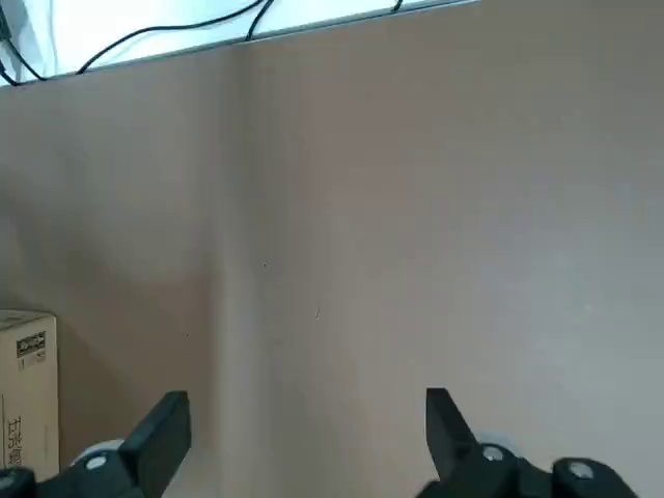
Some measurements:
In this picture, how far from the camera is the spot at pixel (510, 421)? Measure in centimeters.
about 55.6 centimeters

What's the z-distance of the spot at pixel (321, 485) from the camera? Measure in centimeters.
about 58.3 centimeters

distance from camera to the spot at pixel (303, 134)? Measure in centimeters.
about 54.3 centimeters

